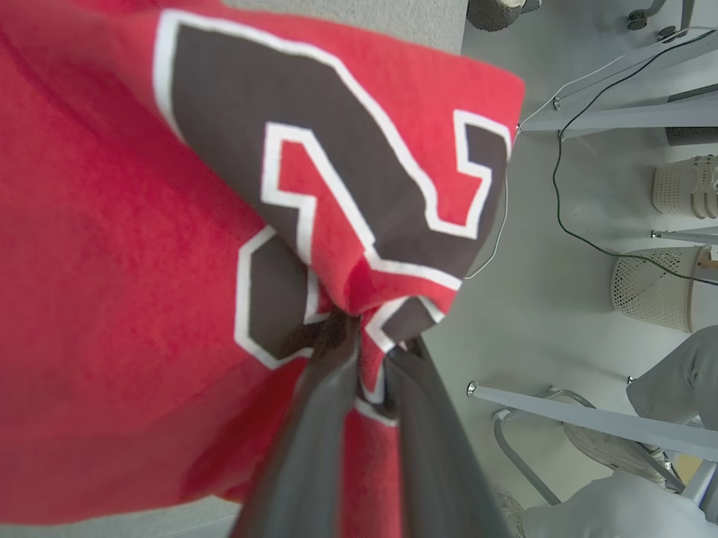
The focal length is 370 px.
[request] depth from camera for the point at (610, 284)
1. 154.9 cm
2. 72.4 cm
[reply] 1
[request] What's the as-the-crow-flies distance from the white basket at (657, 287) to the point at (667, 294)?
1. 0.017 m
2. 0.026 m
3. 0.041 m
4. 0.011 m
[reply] 3
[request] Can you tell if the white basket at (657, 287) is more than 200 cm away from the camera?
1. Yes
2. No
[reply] 2
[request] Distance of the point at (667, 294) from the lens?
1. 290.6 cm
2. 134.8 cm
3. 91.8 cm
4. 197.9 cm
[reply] 2
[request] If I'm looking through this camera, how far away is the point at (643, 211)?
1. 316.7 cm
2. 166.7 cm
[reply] 2
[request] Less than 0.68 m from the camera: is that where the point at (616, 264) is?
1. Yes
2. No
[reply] 2
